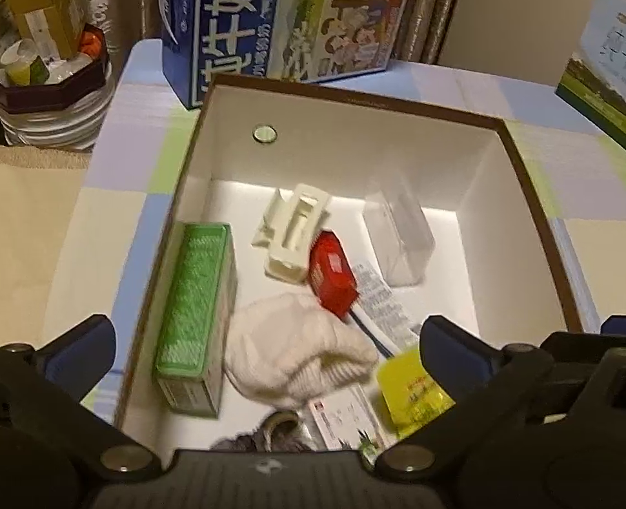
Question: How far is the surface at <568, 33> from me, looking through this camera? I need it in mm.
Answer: That's 819 millimetres.

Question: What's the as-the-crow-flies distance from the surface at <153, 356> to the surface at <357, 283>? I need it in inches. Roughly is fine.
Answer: Estimated: 6 inches.

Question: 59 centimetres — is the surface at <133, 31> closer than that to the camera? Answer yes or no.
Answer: no

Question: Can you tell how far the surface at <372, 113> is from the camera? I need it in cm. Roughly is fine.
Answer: Roughly 37 centimetres from the viewpoint.

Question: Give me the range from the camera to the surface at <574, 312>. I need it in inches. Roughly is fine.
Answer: It's roughly 10 inches from the lens.

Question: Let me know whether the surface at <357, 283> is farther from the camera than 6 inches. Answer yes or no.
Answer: yes

